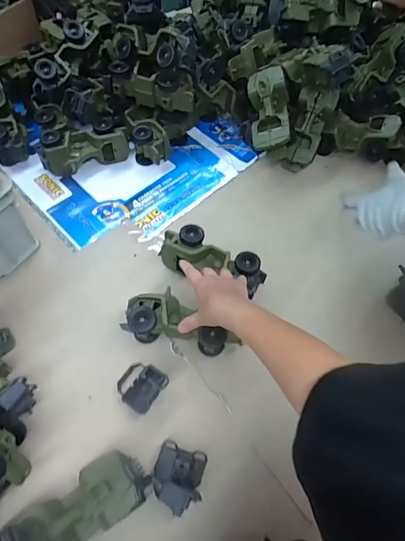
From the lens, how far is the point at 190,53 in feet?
2.596

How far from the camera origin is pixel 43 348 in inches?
25.76

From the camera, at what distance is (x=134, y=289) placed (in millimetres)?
721

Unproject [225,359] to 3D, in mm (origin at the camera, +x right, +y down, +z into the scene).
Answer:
(39, 150, 649)

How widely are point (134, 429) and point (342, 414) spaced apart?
0.382 m

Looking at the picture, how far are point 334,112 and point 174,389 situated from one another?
2.231 feet

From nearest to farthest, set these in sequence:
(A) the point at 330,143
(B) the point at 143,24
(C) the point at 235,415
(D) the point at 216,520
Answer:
(D) the point at 216,520 → (C) the point at 235,415 → (B) the point at 143,24 → (A) the point at 330,143

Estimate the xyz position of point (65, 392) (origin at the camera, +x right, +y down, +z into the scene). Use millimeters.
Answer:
(-222, 198, 625)

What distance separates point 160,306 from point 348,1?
2.775ft

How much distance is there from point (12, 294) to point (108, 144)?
379 millimetres

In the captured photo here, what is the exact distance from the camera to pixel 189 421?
610mm

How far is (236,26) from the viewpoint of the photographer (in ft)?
2.954

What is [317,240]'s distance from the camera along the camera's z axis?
835 mm

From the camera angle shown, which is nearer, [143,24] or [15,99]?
[143,24]

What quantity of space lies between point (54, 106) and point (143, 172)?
0.248 meters

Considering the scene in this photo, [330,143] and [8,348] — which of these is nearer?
[8,348]

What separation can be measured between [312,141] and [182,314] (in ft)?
1.636

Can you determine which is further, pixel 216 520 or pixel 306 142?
pixel 306 142

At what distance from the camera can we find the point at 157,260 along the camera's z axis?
74.6 centimetres

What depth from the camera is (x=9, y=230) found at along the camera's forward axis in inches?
26.43

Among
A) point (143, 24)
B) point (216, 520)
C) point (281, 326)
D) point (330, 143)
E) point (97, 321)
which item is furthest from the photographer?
point (330, 143)

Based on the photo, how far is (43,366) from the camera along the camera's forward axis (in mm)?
639

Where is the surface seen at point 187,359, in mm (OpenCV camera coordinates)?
(-25, 151, 657)
